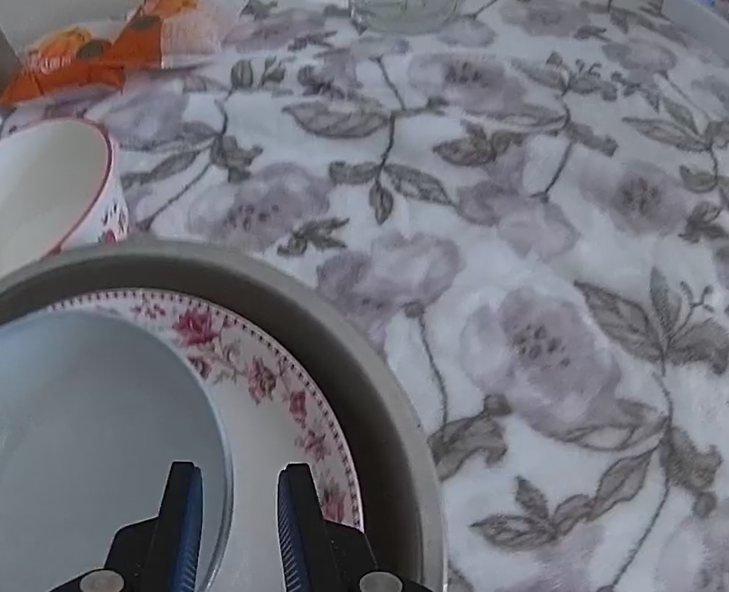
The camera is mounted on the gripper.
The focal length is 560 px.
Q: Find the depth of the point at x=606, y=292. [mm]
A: Depth: 250 millimeters.
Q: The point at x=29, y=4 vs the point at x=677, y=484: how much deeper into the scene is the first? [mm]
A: Looks like 225 millimeters.
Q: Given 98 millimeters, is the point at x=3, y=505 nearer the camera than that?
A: no
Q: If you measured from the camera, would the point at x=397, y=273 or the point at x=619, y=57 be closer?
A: The point at x=397, y=273 is the nearer one.
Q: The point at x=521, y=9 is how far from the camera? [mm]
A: About 388 millimeters from the camera.
